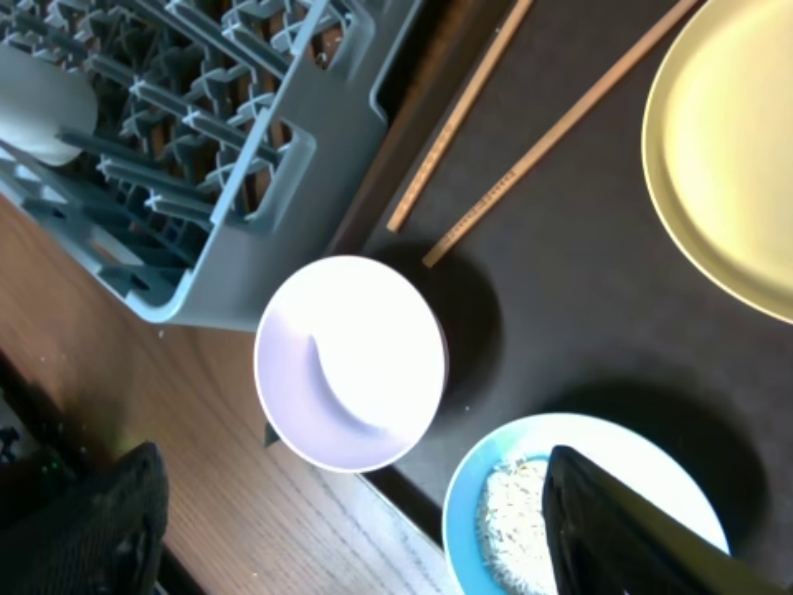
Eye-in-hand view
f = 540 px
1. For the longest reach from an image edge to the white cup at (14, 93), should the arm enter from the right or left edge?
right
2. Nudging the white cup at (14, 93) sideways with fingers on its right side in the camera's view: toward the gripper or away from the gripper?
away from the gripper
